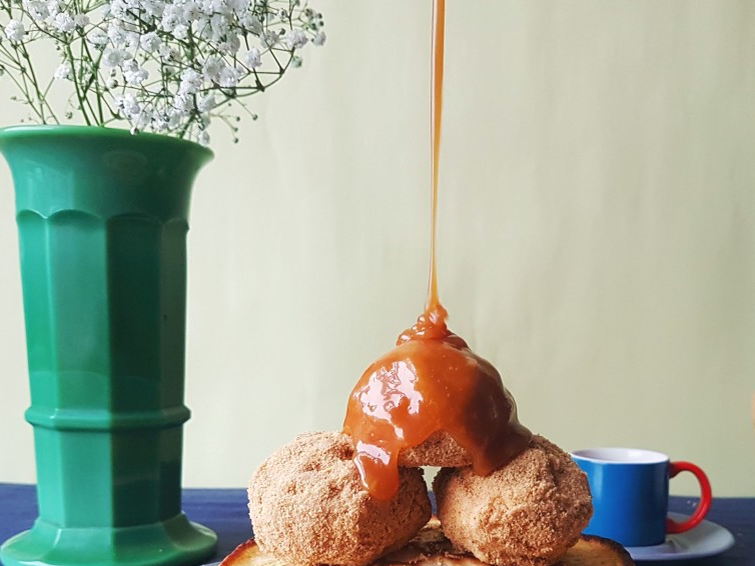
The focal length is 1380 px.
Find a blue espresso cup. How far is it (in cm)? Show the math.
Pixel: (637, 495)
Edges: (572, 456), (704, 516)
Apparent size = sqrt((704 - 572)**2 + (516 - 456)**2) = 145 px
Actual size ~ 7.4 cm
Distance from the camera = focal length * actual size / apparent size = 1380 * 7.4 / 145 = 70.4 cm
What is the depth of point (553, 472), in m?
0.512
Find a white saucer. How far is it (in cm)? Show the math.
Pixel: (686, 543)
Edges: (630, 554), (731, 535)
Apparent size = sqrt((731 - 630)**2 + (554 - 535)**2) = 103 px
Actual size ~ 5.3 cm
Distance from the camera = focal length * actual size / apparent size = 1380 * 5.3 / 103 = 71.0 cm
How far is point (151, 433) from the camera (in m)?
0.684
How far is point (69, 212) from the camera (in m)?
0.654
